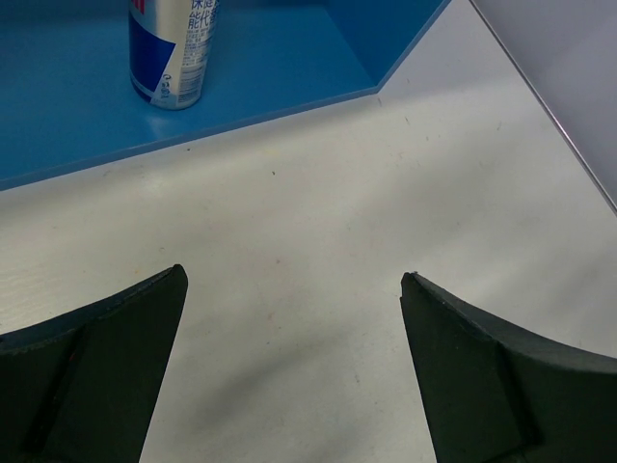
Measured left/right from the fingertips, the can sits 7.6 centimetres to the left.
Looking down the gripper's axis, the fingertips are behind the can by 14.6 centimetres.
